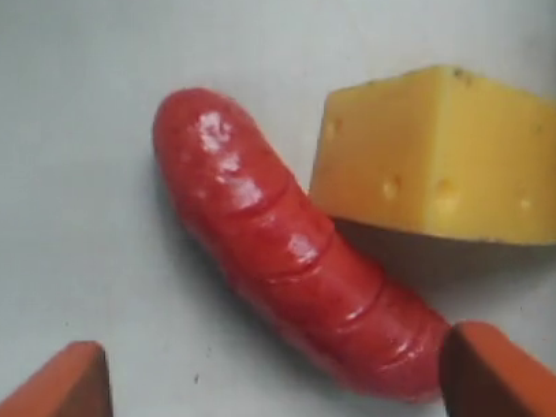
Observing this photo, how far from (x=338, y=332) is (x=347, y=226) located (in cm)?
3.2

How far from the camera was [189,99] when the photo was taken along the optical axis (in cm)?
15.5

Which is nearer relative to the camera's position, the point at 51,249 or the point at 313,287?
the point at 313,287

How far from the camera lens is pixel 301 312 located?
5.89 inches

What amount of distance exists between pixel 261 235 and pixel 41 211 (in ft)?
0.19

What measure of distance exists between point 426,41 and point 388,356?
0.08 meters

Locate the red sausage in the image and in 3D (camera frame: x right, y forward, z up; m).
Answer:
(287,264), at (0.002, 0.149, -0.012)

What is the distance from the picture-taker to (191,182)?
15.1 centimetres

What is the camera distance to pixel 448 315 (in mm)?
173

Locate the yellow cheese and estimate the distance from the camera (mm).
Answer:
(458, 155), 139 mm

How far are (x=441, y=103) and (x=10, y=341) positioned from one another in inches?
4.62

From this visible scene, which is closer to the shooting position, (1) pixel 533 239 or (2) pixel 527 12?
(1) pixel 533 239

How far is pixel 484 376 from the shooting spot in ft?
0.32

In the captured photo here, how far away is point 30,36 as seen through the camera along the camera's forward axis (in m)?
0.17

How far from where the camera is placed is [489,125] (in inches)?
5.64

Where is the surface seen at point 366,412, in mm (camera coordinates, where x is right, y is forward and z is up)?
(22, 170, -51)

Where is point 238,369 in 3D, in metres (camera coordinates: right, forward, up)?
(-0.010, 0.170, -0.040)

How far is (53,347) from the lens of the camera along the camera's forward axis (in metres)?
0.17
